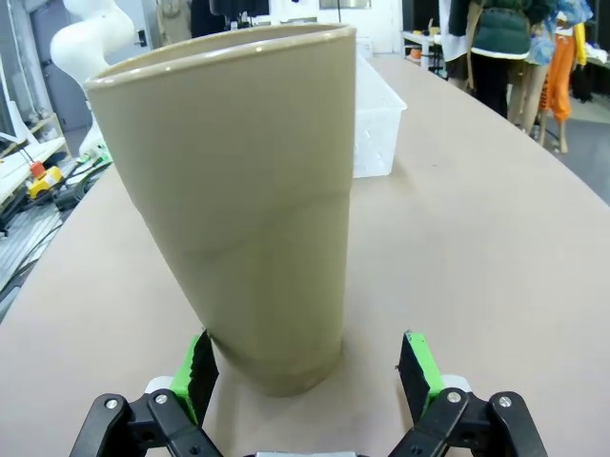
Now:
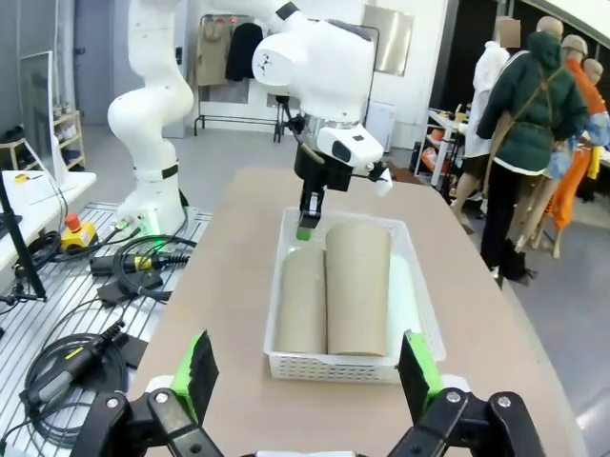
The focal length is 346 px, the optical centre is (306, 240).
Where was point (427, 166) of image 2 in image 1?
hidden
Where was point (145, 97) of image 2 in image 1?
[82, 28]
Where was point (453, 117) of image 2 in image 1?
[427, 33]
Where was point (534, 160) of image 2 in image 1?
[513, 43]
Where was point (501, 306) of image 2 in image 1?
[492, 118]
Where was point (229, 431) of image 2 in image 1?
[137, 261]
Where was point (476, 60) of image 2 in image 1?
out of view
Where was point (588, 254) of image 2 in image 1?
[596, 147]
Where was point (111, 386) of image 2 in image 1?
hidden
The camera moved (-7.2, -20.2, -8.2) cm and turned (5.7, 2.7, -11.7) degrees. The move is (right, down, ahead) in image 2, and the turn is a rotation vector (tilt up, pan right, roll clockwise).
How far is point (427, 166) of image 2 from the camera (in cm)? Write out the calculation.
In image 1: hidden, so can't triangulate
Depth ≈ 319.3 cm
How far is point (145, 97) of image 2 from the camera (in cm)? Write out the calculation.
In image 1: (82, 28)
Lens distortion: too large to triangulate
Depth ≈ 65.2 cm
